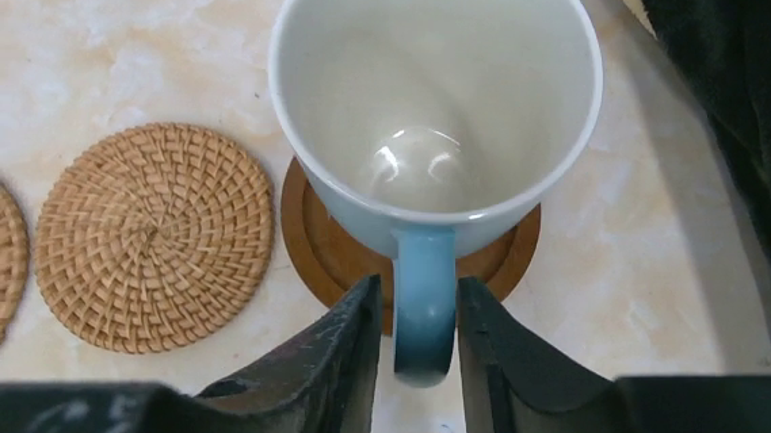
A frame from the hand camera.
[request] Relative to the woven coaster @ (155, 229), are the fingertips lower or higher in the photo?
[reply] lower
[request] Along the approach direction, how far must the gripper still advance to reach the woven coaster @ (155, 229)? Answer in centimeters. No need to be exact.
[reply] roughly 6cm
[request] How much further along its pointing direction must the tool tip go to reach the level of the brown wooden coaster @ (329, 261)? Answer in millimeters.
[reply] roughly 46mm
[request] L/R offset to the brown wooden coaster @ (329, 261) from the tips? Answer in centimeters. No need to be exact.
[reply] 4cm left
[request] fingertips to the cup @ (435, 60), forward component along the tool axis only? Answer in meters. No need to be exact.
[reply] roughly 0.08m
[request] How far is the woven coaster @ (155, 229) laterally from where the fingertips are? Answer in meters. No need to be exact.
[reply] 0.11m left
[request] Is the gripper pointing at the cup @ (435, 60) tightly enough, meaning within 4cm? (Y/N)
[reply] Y
